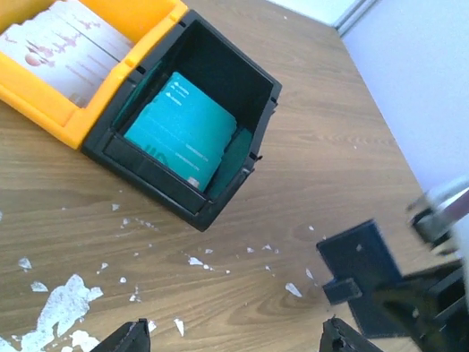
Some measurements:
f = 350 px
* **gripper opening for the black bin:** 11.9 centimetres
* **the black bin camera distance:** 36.6 centimetres
